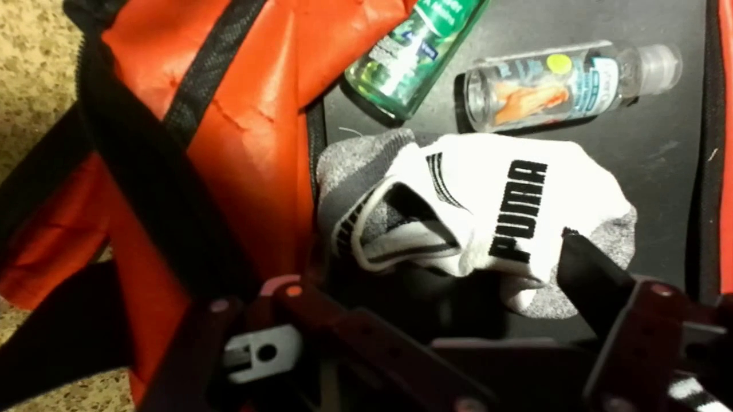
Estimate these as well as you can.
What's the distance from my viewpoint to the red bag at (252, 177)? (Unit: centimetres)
16.8 centimeters.
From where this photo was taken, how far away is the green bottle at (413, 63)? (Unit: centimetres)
19.0 centimeters.
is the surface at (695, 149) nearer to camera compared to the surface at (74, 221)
No.
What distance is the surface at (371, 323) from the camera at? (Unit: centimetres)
9.3 centimeters.
